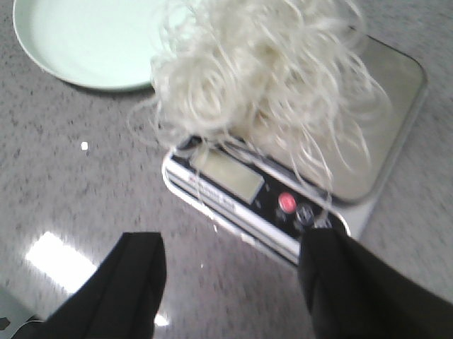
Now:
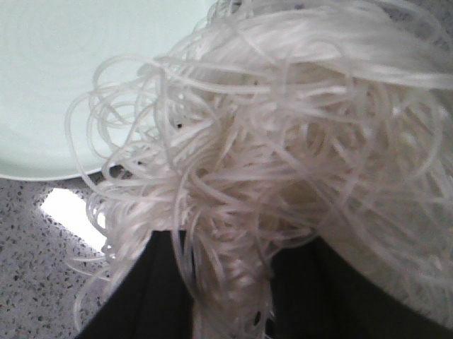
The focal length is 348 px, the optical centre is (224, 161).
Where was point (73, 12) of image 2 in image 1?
[129, 10]
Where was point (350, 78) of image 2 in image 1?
[279, 2]
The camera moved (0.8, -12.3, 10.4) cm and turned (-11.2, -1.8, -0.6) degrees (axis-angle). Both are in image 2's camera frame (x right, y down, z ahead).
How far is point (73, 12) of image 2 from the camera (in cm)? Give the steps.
Match in image 1: (129, 10)
Lens distortion: small
Without the rotation = (129, 10) rotated by (11.2, 1.8, 0.6) degrees = (133, -79)
Shift in y = -79 - 12 = -91 px
Pixels from centre = -79 - 161 = -240 px
Depth = (focal length × move down - pixels from centre × move ahead) / shift = (348 × (-12.3) - (-240) × 10.4) / (-91) = (-4280.4 - (-2496)) / (-91) = -1784.4 / (-91) = 19.6 cm
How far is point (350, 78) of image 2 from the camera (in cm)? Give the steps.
Match in image 1: (279, 2)
Lens distortion: small
Without the rotation = (279, 2) rotated by (11.2, 1.8, 0.6) degrees = (300, -90)
Shift in y = -90 - 78 = -168 px
Pixels from centre = -90 - 161 = -251 px
Depth = (focal length × move down - pixels from centre × move ahead) / shift = (348 × (-12.3) - (-251) × 10.4) / (-168) = (-4280.4 - (-2610.4)) / (-168) = -1670 / (-168) = 9.9 cm
